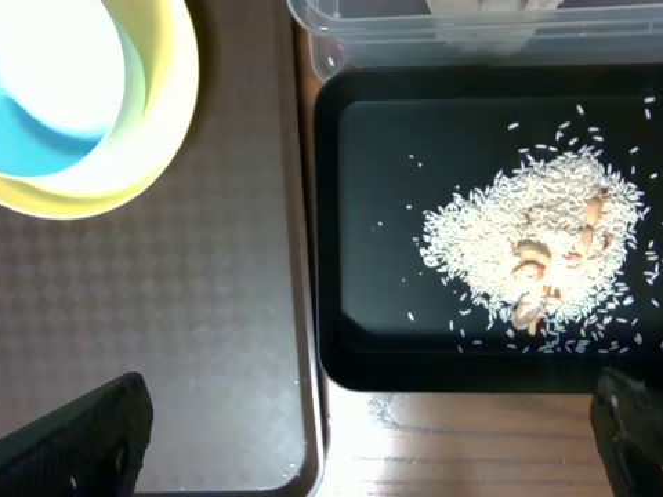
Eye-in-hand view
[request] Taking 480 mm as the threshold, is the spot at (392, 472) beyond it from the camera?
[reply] no
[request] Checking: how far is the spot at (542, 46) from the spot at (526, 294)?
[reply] 150 mm
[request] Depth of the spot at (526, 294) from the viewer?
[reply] 284 mm
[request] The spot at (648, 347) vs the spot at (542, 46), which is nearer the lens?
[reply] the spot at (542, 46)
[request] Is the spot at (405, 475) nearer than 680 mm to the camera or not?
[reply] yes
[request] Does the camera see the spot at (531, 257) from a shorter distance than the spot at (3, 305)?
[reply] yes
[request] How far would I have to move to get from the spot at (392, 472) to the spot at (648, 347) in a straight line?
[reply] 197 mm
